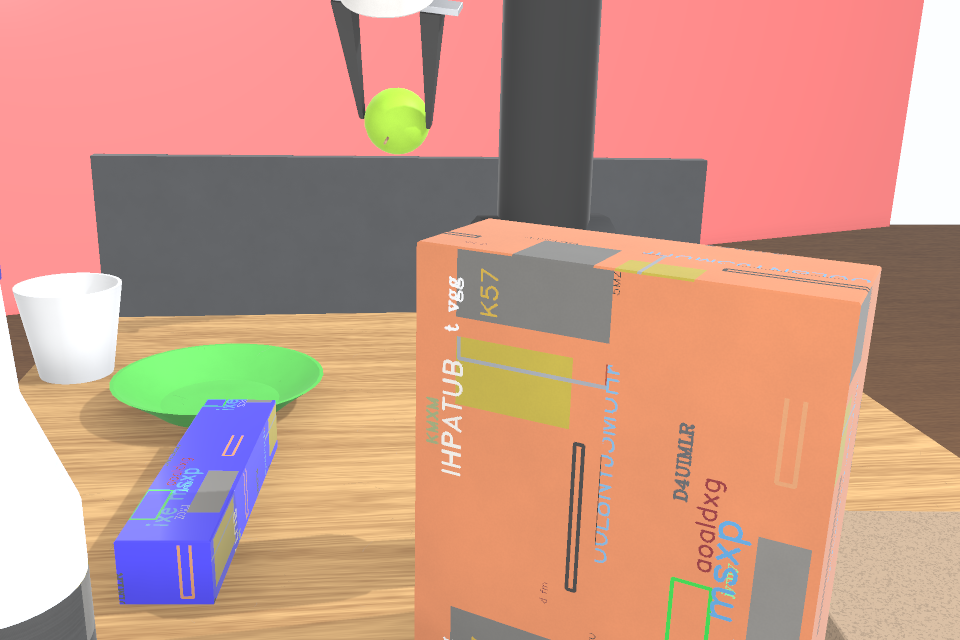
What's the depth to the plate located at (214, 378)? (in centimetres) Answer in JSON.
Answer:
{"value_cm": 78.9}
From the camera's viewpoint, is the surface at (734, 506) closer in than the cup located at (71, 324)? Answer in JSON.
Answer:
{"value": true}
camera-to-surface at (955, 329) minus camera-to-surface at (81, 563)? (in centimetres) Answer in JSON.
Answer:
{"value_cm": 321.7}
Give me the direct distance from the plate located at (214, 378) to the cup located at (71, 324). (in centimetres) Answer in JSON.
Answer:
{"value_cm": 12.1}
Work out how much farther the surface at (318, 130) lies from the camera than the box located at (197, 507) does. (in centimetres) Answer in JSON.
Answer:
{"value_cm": 324.2}
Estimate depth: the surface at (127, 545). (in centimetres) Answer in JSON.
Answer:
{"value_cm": 47.3}
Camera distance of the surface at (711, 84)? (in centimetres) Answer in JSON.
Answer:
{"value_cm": 463.4}
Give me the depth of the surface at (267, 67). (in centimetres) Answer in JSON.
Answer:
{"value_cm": 358.9}
